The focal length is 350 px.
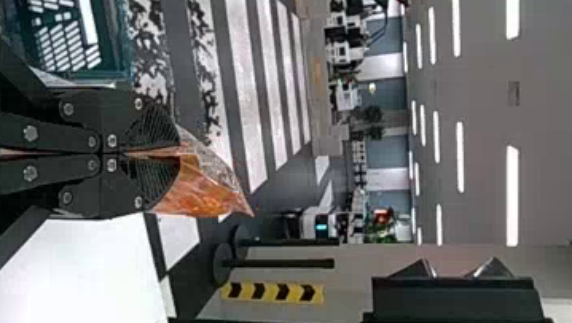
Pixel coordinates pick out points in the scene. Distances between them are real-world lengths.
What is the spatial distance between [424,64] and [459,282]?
8847 millimetres

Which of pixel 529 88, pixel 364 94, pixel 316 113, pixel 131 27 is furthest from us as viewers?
pixel 364 94

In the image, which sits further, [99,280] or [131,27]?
[131,27]

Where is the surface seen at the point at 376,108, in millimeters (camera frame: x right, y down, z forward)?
(3859, -2245, 14603)

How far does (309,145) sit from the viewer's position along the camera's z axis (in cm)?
653.1

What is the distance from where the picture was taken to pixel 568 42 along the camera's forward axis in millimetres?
2586

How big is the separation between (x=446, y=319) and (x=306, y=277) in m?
1.297

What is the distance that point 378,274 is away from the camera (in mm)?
2667

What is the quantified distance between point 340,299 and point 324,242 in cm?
53.5

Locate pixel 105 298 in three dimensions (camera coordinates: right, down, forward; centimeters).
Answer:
(-32.2, 24.6, 62.3)

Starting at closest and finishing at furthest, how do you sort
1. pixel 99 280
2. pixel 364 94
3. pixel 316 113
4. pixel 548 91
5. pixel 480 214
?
pixel 99 280 → pixel 548 91 → pixel 480 214 → pixel 316 113 → pixel 364 94

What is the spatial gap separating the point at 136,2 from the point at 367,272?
2426 mm

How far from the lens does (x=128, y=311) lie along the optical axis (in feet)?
2.206

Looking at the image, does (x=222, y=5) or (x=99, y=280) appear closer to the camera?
(x=99, y=280)

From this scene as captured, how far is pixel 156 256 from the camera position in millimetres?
1966

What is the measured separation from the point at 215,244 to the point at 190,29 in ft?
5.274

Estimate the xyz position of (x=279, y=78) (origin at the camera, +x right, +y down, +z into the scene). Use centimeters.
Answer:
(-8.6, -113.4, 469.2)

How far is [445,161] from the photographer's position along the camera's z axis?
749.2 centimetres

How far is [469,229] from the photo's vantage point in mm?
5847

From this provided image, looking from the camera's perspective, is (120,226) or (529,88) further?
(529,88)

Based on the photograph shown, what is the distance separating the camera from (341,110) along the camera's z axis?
9747mm

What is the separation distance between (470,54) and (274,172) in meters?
3.467

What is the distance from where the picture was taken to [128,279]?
680mm
